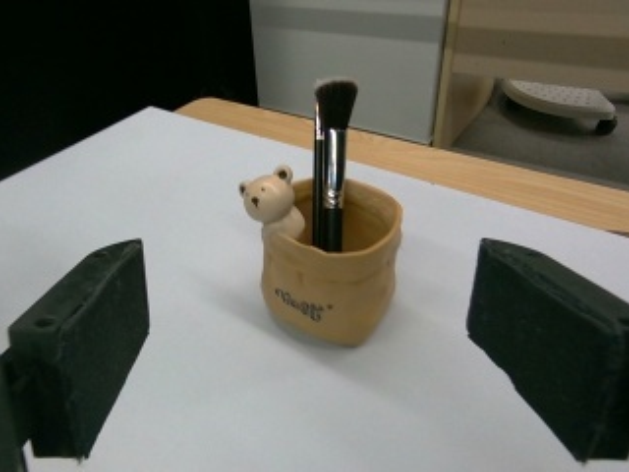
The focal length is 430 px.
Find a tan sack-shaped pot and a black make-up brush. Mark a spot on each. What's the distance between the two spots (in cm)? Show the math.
Tan sack-shaped pot: at (333, 268), depth ≈ 21.5 cm
Black make-up brush: at (331, 156), depth ≈ 24.6 cm
Gap in the image plane ≈ 6.2 cm
Depth gap = 24.6 - 21.5 = 3.1 cm
Total distance = sqrt(gap in the image plane^2 + depth gap^2) = sqrt(6.2^2 + 3.1^2) = 6.9 cm
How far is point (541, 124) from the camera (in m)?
1.63
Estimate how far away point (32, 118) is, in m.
1.09
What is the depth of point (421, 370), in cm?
24.1
